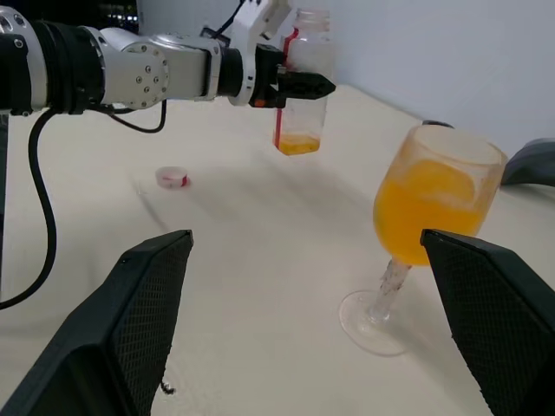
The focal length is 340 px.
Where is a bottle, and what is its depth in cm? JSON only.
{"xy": [309, 48], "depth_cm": 35.8}
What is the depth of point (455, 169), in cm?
20.0
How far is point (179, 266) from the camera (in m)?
0.090
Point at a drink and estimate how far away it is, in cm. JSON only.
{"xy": [430, 195], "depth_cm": 20.7}
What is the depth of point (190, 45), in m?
0.310
